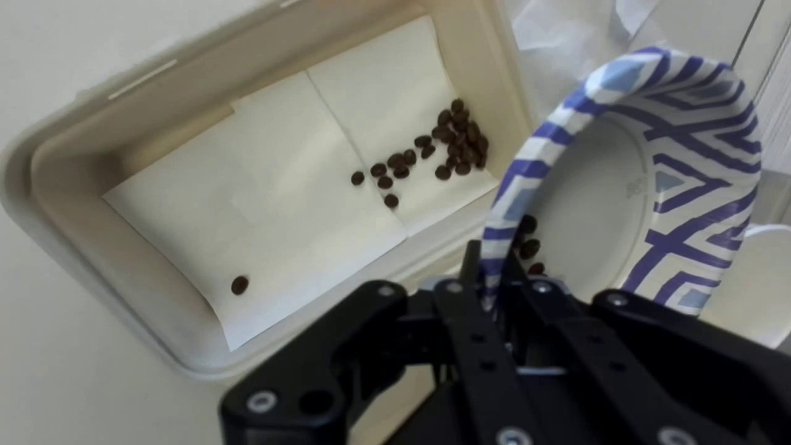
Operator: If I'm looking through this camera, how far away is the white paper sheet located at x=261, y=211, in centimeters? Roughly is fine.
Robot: ~26 centimetres
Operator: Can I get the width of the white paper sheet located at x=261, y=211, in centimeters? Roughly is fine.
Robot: ~12 centimetres
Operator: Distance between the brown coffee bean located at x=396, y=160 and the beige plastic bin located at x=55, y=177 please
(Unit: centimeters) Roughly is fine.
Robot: ~17 centimetres
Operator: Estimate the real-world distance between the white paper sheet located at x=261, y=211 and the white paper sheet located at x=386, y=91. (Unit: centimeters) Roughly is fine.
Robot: ~10 centimetres
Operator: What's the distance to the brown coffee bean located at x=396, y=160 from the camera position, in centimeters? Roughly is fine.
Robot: ~27 centimetres
